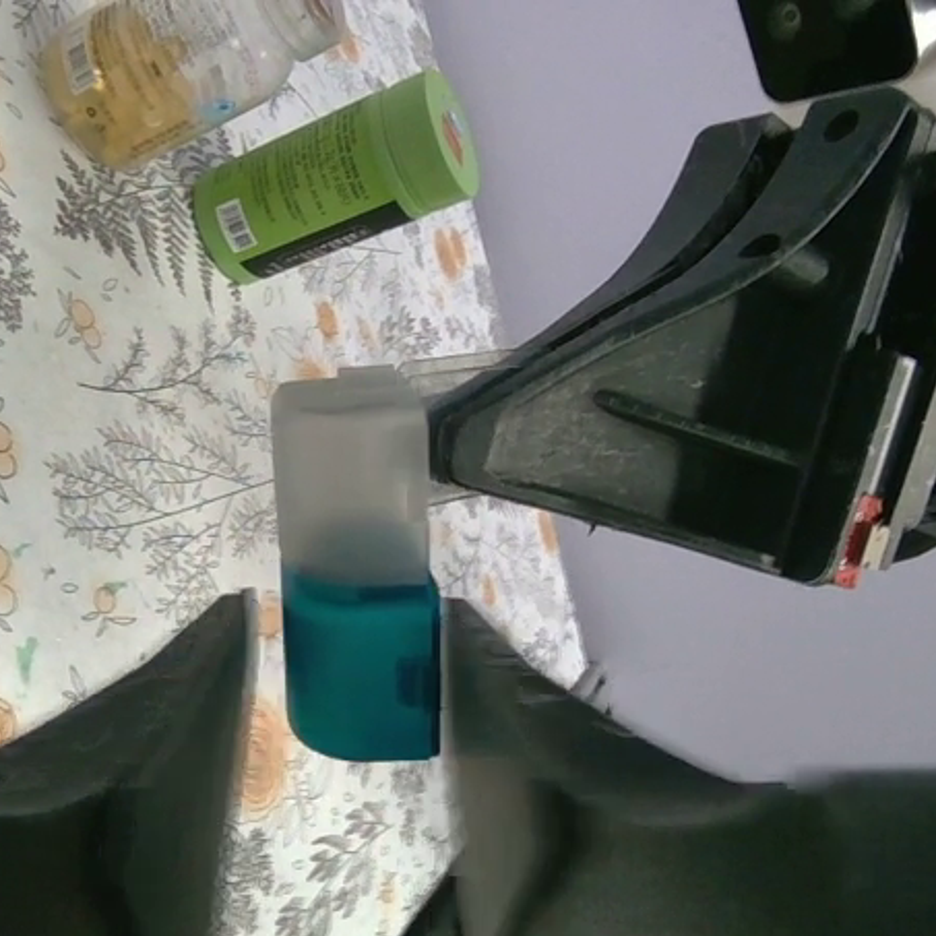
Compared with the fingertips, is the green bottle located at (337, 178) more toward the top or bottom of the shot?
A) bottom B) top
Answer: B
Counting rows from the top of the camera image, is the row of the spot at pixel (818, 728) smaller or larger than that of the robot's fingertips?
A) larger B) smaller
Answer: A
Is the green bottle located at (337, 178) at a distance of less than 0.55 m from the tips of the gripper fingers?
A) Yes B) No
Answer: A
